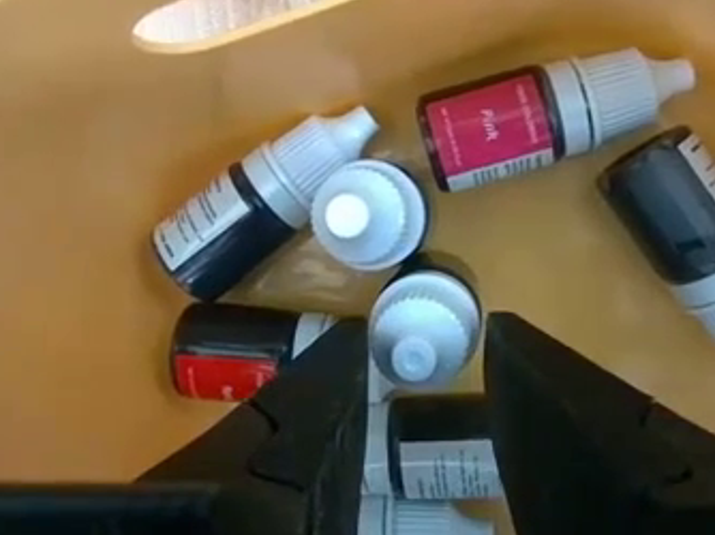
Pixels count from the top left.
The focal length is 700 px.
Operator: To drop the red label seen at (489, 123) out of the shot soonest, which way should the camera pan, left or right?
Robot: left
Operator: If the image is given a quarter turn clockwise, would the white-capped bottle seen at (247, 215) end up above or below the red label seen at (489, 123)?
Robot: above
